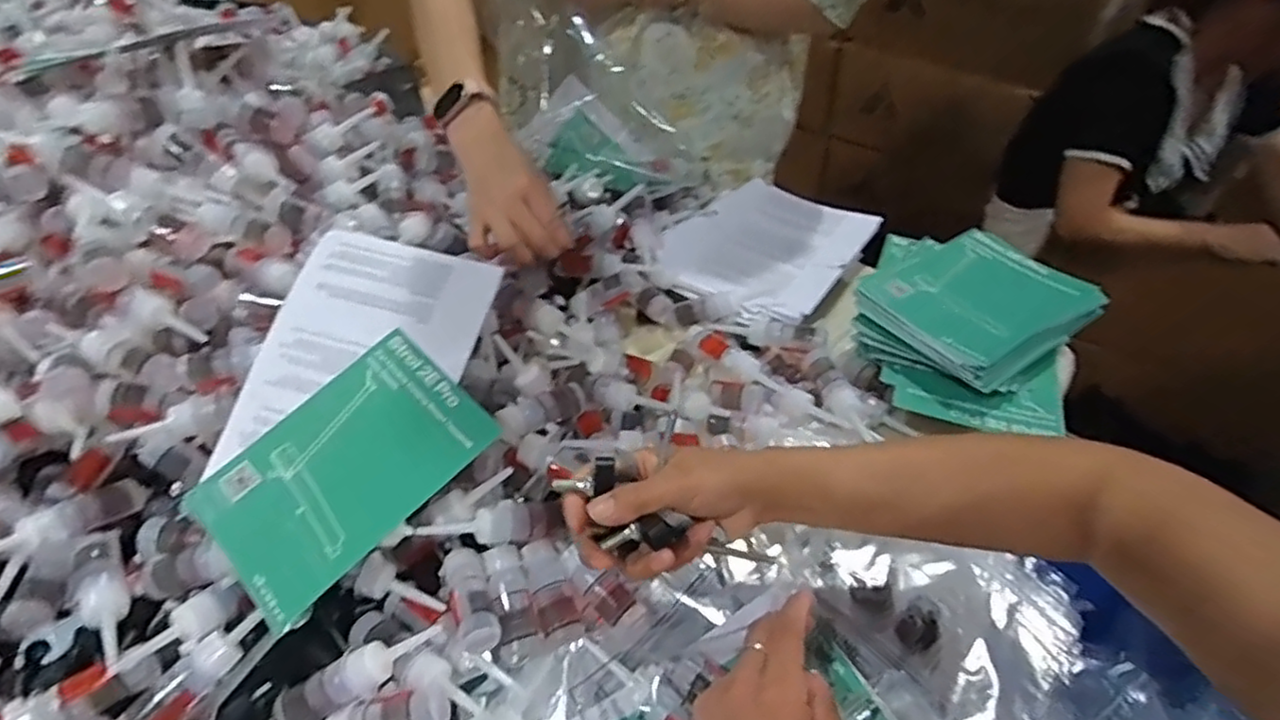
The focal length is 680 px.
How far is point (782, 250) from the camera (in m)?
0.730
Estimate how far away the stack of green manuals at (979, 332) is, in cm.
60.6
